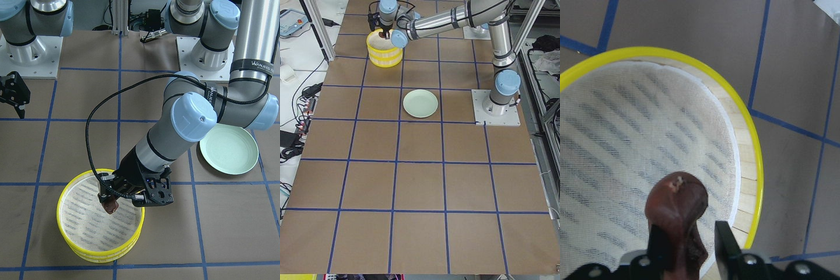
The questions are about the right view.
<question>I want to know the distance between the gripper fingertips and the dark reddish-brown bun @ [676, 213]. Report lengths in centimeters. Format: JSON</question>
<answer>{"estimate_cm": 3.1}</answer>
